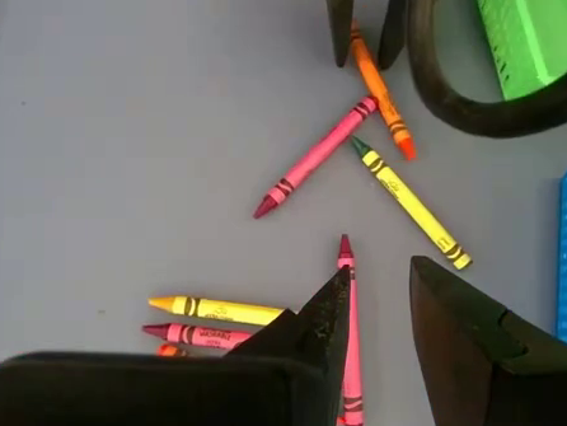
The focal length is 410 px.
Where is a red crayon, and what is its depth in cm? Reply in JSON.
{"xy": [197, 336], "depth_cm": 19.1}
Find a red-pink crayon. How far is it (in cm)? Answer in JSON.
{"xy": [364, 108], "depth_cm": 22.6}
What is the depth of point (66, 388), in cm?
3.5
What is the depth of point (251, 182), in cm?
21.8
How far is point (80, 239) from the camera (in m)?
0.20
